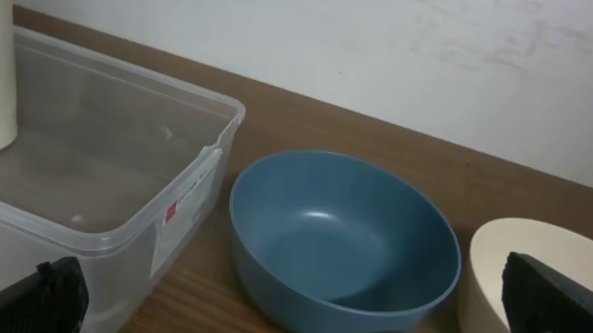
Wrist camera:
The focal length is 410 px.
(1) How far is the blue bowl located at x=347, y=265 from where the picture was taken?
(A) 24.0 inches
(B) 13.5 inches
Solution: B
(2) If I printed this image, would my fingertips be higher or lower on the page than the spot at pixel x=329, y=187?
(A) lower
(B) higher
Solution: A
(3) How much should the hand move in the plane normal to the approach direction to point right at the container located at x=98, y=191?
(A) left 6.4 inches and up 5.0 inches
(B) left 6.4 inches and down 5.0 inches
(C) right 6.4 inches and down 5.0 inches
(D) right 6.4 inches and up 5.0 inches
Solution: B
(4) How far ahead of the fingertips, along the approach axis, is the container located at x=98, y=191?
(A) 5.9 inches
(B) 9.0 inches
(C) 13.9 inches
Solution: B
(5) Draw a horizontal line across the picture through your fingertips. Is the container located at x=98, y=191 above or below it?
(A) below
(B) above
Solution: B
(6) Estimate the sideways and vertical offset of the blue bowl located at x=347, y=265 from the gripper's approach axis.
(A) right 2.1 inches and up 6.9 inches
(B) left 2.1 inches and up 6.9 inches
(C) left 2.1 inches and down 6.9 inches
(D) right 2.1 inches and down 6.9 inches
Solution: D
